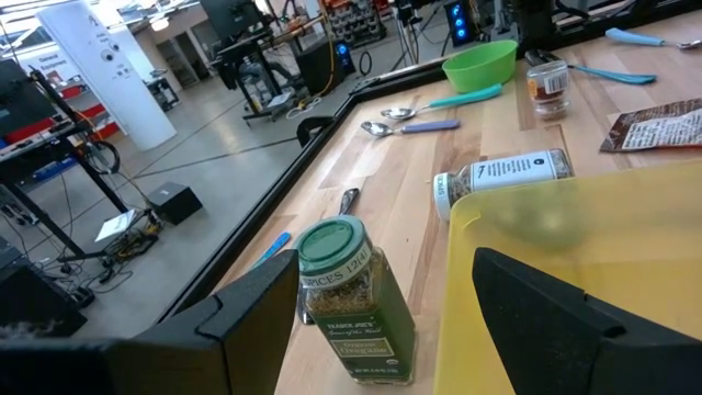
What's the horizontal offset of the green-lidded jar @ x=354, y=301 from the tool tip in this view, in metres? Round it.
0.01 m to the left
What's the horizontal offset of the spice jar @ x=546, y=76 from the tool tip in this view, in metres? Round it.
0.20 m to the right
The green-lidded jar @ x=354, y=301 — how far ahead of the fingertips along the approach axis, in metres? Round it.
0.07 m
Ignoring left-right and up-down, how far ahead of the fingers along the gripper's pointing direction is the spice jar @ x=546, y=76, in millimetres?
321 mm
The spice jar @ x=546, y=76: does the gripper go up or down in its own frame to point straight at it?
up
